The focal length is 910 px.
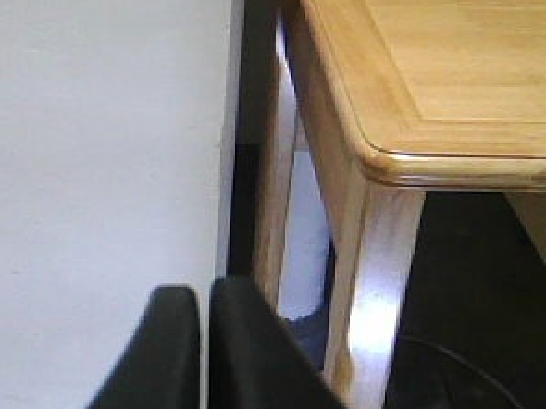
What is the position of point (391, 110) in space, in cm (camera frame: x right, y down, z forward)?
(7.5, -6.0, 58.5)

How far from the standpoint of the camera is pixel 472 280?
1.642 m

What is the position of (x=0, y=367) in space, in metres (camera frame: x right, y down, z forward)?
(-0.294, 0.176, 0.997)

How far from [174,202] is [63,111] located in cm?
14.4

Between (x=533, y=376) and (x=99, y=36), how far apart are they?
95.9 centimetres

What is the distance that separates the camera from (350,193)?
0.601 metres

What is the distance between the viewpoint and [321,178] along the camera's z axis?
2.297 ft

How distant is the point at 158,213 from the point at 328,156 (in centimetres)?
28.8

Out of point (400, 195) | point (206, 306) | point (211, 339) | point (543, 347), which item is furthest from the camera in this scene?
point (543, 347)

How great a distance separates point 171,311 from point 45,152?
30.23 inches

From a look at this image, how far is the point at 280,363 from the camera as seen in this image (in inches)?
3.79

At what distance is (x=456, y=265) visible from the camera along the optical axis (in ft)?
5.468

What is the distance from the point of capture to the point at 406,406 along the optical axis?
139.2cm

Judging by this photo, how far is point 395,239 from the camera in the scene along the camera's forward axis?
60.0 cm

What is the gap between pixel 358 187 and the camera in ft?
1.916

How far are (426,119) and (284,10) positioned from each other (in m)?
0.306

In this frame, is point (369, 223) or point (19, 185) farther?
point (19, 185)

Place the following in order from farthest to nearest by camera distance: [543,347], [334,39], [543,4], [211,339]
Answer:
[543,347] > [543,4] > [334,39] > [211,339]

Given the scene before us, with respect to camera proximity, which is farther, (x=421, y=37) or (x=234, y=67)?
(x=234, y=67)

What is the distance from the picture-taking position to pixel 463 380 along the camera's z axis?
1446mm

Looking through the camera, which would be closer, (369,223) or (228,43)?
(369,223)

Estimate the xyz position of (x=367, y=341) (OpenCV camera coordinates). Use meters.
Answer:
(0.064, 0.094, 0.653)

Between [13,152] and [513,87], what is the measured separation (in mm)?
459
